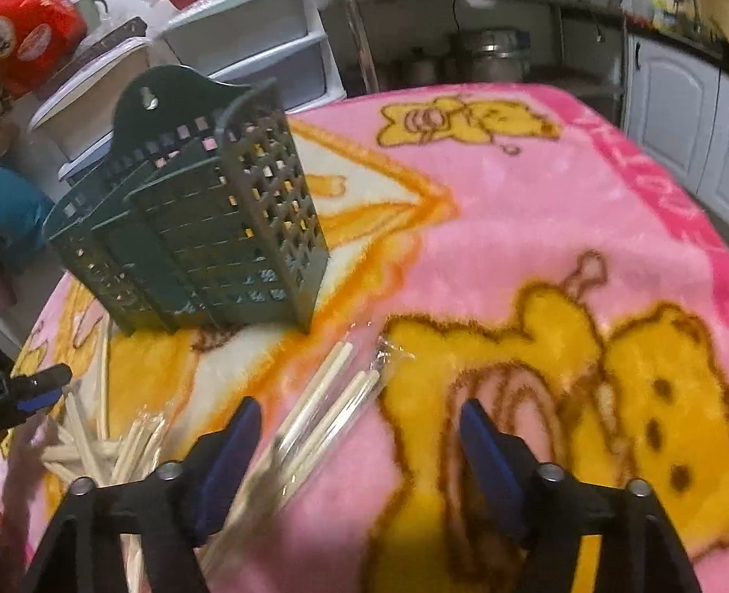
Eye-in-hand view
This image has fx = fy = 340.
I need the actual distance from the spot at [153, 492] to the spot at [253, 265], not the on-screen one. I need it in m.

About 0.114 m apart.

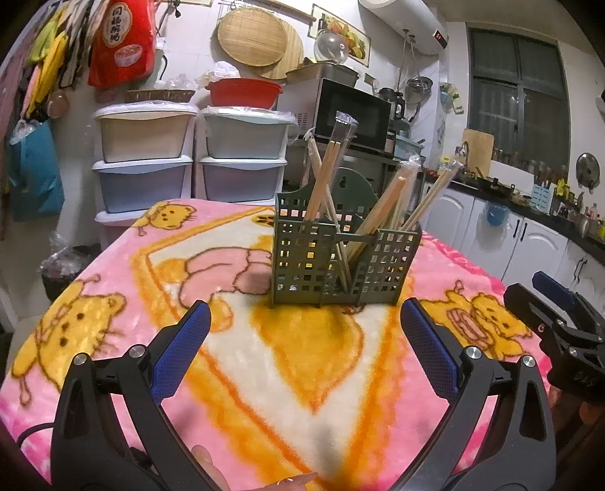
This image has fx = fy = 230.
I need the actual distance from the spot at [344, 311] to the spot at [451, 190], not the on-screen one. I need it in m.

About 1.602 m apart.

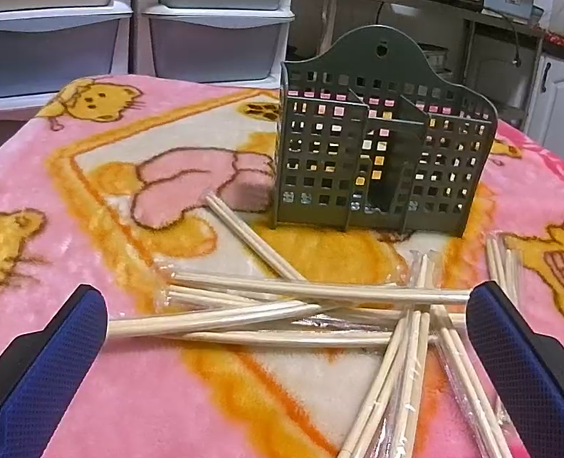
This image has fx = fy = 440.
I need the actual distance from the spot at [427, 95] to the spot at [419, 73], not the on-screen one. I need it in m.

About 0.022 m apart.

